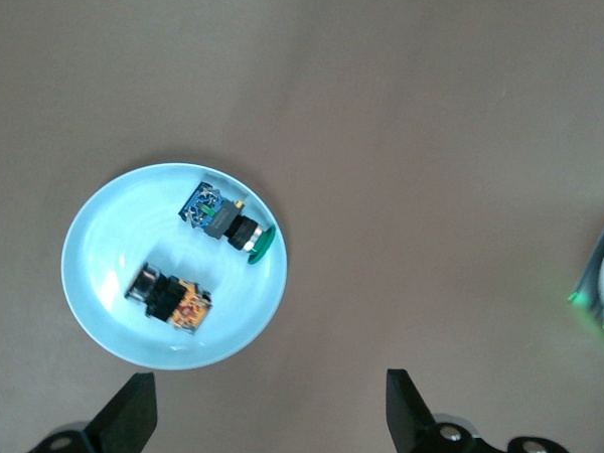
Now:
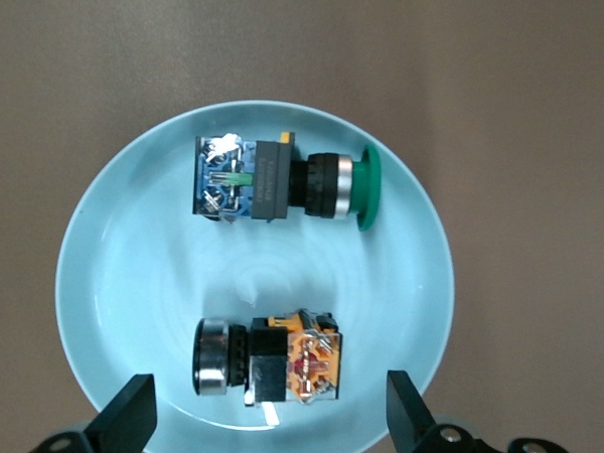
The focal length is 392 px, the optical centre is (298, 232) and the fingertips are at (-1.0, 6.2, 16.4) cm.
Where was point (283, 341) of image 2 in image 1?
[182, 293]
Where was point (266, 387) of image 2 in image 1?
[161, 311]
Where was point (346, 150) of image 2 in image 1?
[262, 223]
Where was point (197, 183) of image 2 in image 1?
[188, 202]
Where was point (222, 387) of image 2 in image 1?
[140, 302]
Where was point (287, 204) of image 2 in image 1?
[222, 234]
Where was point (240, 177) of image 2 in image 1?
[209, 210]
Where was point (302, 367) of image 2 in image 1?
[184, 311]
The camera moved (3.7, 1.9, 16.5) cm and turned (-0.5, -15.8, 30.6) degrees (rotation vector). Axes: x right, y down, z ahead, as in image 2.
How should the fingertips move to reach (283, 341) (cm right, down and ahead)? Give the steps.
In image 1: (182, 293)
Lens distortion: small
With the camera's turn undone = (182, 293) rotated by (0.5, 15.8, -30.6) degrees = (333, 309)
Shift in x = 333 - 283 = 50 px
Pixels from centre = 333 - 298 = 35 px
Depth = (focal length · move right - pixels from centre · move ahead) / shift = (392 · 3.7 - 35 · 16.5) / 50 = (1450.4 - 577.5) / 50 = 872.9 / 50 = 17.5 cm
Right of the camera = (x - centre x) · depth / focal length = (283 - 298) · 17.5 / 392 = -0.7 cm
Down from the camera = (y - centre y) · depth / focal length = (341 - 232) · 17.5 / 392 = 4.9 cm
From the fingertips = (right, down, depth) - fingertips = (-0.7, 4.9, 17.5) - (-1.0, 6.2, 16.4) = (0.3, -1.3, 1.1) cm
Between the fingers? maybe
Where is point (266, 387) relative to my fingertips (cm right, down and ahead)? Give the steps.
In image 1: (161, 311)
Lens distortion: small
With the camera's turn undone = (161, 311) rotated by (0.5, 15.8, -30.6) degrees = (325, 333)
Shift in x = 325 - 266 = 59 px
Pixels from centre = 325 - 298 = 27 px
Depth = (focal length · move right - pixels from centre · move ahead) / shift = (392 · 3.7 - 27 · 16.5) / 59 = (1450.4 - 445.5) / 59 = 1004.9 / 59 = 17.0 cm
Right of the camera = (x - centre x) · depth / focal length = (266 - 298) · 17.0 / 392 = -1.4 cm
Down from the camera = (y - centre y) · depth / focal length = (387 - 232) · 17.0 / 392 = 6.7 cm
From the fingertips = (right, down, depth) - fingertips = (-1.4, 6.7, 17.0) - (-1.0, 6.2, 16.4) = (-0.4, 0.5, 0.6) cm
Between the fingers? yes
